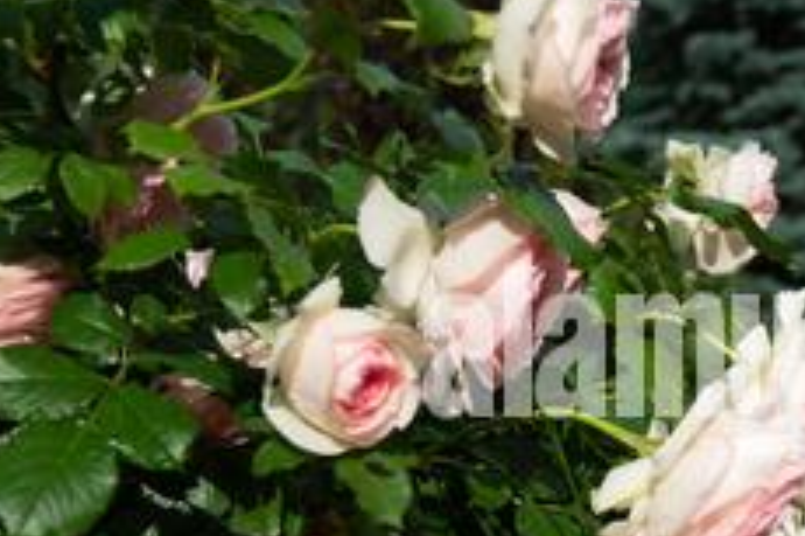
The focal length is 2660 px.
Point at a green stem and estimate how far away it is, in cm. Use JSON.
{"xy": [246, 99], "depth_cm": 111.3}
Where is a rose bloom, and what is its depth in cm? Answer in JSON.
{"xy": [558, 47], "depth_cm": 108.0}
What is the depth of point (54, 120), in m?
1.14
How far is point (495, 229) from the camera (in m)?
1.07
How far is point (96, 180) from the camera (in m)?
1.07
